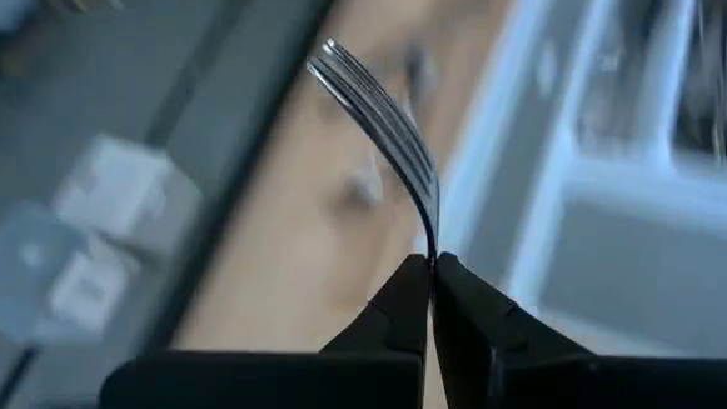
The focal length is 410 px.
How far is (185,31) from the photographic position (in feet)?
6.58

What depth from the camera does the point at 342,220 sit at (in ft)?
1.11

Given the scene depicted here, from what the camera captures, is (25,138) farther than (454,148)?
Yes

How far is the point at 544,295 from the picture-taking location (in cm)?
26.6

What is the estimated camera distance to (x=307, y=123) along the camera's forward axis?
39.3 centimetres

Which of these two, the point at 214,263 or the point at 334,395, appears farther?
the point at 214,263

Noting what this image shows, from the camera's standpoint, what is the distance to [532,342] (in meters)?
0.06

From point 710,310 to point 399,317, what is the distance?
267 millimetres

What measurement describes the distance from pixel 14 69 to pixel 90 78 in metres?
0.38

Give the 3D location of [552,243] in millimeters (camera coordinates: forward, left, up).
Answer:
(278, -133, -27)

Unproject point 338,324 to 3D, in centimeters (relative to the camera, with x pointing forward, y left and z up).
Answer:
(30.3, 1.8, -9.0)

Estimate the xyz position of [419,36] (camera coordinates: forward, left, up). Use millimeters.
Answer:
(400, -56, 166)

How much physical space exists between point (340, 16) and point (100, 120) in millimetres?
1870

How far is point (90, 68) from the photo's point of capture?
2.08m

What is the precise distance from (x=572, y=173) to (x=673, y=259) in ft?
0.28

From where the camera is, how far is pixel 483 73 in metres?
0.36

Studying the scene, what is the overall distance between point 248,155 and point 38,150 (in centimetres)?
205.5

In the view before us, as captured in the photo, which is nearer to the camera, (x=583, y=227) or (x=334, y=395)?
(x=334, y=395)

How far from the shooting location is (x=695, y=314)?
23.6 cm

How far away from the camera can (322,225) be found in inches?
13.44

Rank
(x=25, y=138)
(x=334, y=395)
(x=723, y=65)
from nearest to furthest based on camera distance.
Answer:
(x=334, y=395) → (x=723, y=65) → (x=25, y=138)

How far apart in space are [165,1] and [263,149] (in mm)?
2244

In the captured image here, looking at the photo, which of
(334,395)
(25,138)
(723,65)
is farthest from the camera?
(25,138)
